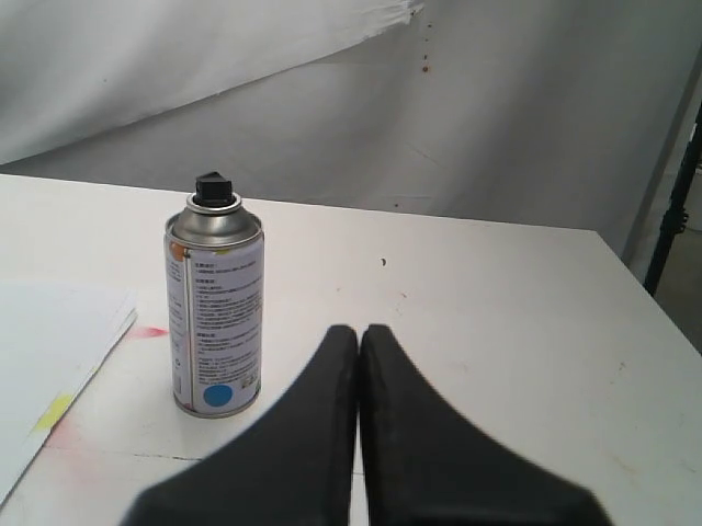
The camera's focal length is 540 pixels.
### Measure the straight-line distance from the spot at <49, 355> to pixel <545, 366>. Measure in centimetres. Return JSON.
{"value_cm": 39.1}

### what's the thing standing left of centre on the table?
a spray can

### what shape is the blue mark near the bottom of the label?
round, like a dot

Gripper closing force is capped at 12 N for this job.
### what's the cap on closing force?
Closing force is capped at 12 N.

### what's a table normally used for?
putting or working on things

